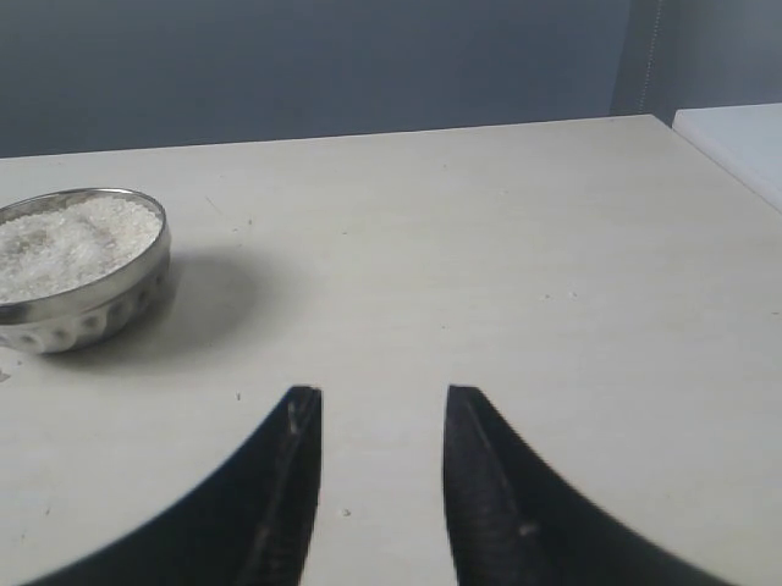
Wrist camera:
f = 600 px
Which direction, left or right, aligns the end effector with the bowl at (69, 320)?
left
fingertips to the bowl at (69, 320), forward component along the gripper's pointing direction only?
219 millimeters
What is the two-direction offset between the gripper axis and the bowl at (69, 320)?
left 182 millimeters, then down 80 millimeters
